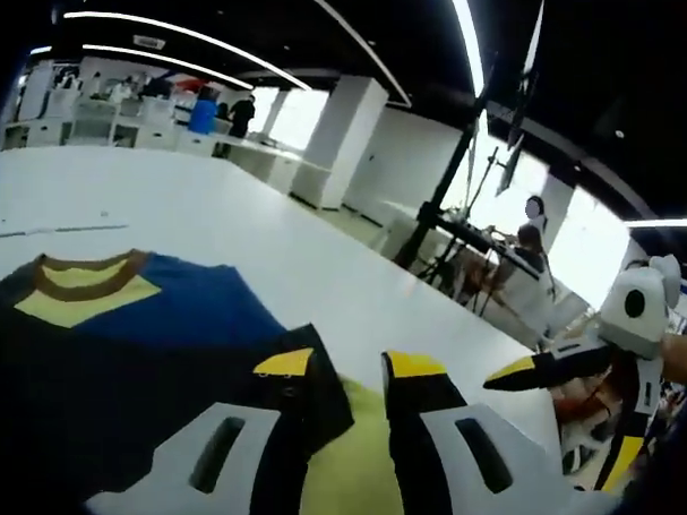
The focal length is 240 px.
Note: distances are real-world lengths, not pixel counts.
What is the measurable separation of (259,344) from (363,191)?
5015 millimetres

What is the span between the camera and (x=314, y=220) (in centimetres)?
55.2

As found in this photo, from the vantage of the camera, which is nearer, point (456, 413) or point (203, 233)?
point (456, 413)

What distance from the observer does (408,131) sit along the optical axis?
14.286 feet

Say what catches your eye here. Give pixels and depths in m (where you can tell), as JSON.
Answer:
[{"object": "yellow-green sheet", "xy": [355, 461]}, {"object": "navy garment", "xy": [146, 357]}, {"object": "white table", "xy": [203, 211], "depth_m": 0.345}, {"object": "black stand", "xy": [439, 199], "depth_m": 0.621}]

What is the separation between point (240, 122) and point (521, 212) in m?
5.29

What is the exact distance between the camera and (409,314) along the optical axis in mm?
325

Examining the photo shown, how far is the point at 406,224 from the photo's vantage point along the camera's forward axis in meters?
1.91

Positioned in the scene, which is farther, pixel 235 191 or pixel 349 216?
pixel 349 216

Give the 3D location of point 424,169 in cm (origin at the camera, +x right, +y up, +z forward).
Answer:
(159.5, 172.5, 429.4)

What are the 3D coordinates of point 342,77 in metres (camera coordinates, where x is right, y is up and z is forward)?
(-0.042, 3.430, 3.651)

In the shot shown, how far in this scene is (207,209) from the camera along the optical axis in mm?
358

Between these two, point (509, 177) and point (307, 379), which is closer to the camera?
point (307, 379)

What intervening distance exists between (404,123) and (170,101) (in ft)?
14.40

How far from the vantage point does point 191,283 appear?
0.19m

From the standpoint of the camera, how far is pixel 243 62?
156.48 inches

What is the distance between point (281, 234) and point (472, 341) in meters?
0.36

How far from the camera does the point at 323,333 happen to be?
0.22 meters
